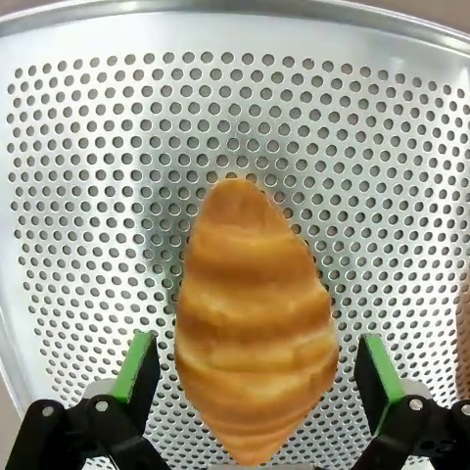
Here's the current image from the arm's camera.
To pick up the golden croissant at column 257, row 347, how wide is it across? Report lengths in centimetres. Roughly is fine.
6 centimetres
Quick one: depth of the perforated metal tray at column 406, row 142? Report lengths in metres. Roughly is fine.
0.14 metres
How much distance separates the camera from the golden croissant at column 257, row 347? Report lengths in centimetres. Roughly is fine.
12 centimetres
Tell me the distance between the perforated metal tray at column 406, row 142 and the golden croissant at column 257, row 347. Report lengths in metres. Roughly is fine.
0.11 metres
